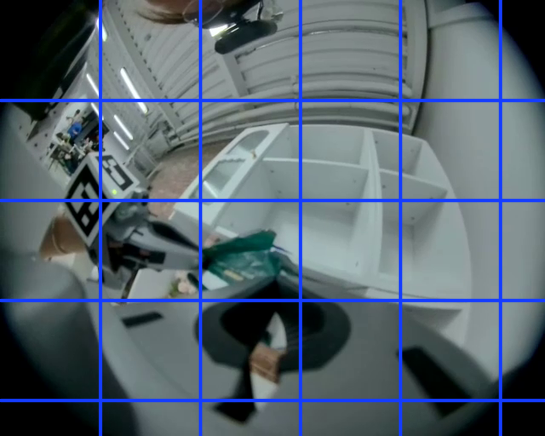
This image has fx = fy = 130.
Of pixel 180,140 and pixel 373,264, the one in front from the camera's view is pixel 373,264.
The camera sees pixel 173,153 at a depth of 2456 millimeters.
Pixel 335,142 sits 570 millimeters from the camera.
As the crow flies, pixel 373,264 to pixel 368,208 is 153 millimeters.
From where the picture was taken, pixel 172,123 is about 1933 millimeters away.
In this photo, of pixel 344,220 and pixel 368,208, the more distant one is pixel 344,220.
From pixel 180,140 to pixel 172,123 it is 524 millimeters.
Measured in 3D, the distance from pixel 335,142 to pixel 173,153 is 3512 millimeters.
